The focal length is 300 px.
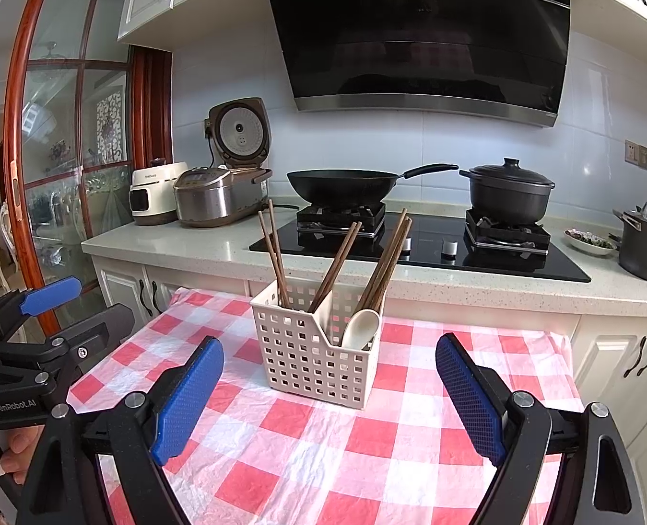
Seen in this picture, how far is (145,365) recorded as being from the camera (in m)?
0.432

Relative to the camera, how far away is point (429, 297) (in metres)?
0.509

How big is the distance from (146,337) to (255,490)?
398mm

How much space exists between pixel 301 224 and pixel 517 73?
2.688 ft

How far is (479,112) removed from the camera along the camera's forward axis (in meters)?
0.775

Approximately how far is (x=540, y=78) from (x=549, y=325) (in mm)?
735

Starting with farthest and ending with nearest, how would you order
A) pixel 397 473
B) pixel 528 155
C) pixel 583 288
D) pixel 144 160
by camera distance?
pixel 144 160
pixel 528 155
pixel 583 288
pixel 397 473

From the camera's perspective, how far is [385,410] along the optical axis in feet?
1.172

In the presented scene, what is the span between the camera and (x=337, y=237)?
0.741 meters

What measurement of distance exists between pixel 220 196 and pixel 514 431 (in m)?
0.928

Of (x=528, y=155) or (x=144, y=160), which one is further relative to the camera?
(x=144, y=160)

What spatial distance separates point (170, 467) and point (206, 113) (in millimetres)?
1346

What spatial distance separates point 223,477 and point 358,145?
3.455ft

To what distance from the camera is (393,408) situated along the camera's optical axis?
1.181 feet

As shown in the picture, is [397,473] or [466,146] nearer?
[397,473]

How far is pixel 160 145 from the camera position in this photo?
48.63 inches

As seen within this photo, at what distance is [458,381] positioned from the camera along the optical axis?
9.5 cm

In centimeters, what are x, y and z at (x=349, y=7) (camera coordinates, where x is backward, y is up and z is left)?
(-61.6, 73.8, -7.1)

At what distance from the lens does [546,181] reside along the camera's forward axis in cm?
55.7

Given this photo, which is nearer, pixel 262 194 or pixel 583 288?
pixel 583 288

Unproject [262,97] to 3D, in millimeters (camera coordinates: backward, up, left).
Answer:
(-1062, 676, 253)

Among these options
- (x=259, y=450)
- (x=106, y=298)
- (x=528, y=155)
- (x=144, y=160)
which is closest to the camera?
(x=259, y=450)

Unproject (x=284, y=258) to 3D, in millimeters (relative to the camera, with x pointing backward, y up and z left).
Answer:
(-633, 9, 84)
